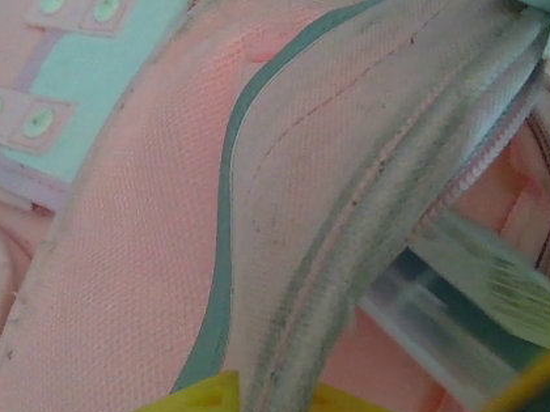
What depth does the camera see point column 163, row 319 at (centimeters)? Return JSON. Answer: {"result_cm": 16.3}
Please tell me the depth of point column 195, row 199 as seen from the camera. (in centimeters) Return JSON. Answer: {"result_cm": 17.6}
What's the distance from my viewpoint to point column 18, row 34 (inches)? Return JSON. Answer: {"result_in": 9.9}
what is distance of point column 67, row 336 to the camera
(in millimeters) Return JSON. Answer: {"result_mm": 168}
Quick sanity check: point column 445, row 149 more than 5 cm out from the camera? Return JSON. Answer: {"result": true}
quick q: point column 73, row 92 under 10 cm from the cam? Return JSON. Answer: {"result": false}
